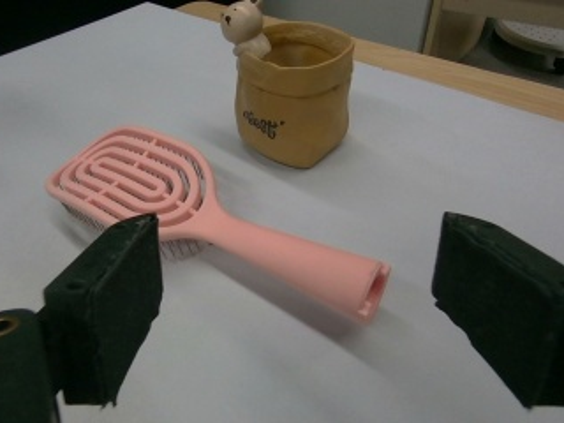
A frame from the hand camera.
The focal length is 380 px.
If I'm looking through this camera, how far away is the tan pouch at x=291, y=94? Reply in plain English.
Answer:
It's roughly 0.235 metres from the lens.
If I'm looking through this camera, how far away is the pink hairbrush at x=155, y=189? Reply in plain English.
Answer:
It's roughly 0.226 metres from the lens.
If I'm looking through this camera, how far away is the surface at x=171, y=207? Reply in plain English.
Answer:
It's roughly 0.216 metres from the lens.
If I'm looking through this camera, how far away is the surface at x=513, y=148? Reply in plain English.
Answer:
It's roughly 0.285 metres from the lens.
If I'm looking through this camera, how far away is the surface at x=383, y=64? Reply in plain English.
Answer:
It's roughly 0.426 metres from the lens.
